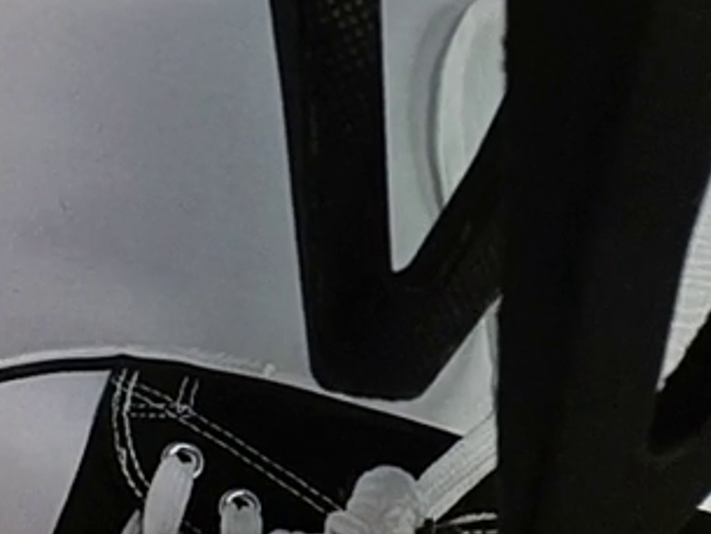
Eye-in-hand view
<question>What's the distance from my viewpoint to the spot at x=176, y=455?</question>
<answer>17.6 cm.</answer>
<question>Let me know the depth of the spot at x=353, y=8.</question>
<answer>8.7 cm.</answer>
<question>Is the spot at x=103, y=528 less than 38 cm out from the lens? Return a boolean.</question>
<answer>True</answer>
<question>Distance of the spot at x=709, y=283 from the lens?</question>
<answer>21.9 cm.</answer>
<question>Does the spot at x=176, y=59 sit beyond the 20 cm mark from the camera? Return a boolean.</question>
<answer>True</answer>
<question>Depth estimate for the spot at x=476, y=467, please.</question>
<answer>14.7 cm.</answer>
